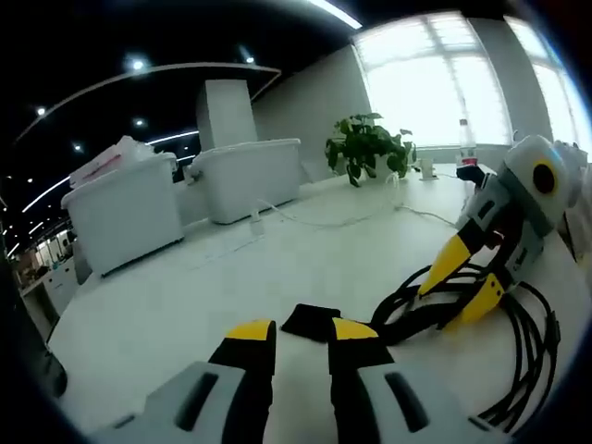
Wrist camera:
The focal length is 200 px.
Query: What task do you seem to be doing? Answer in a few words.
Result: Unclear, perhaps handling black cables
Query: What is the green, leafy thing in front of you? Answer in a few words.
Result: A potted plant
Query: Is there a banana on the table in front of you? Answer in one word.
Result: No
Query: From this vantage point, how far off is the potted plant near (x=366, y=148)? [cm] Use a full sentence.
Result: The z-distance from the camera to the potted plant near (x=366, y=148) is 73.3 cm.
Query: Quick one: depth of the desktop near (x=185, y=304)? [cm] Use a full sentence.
Result: Seen from the camera, the desktop near (x=185, y=304) lies at a depth of 20.6 cm.
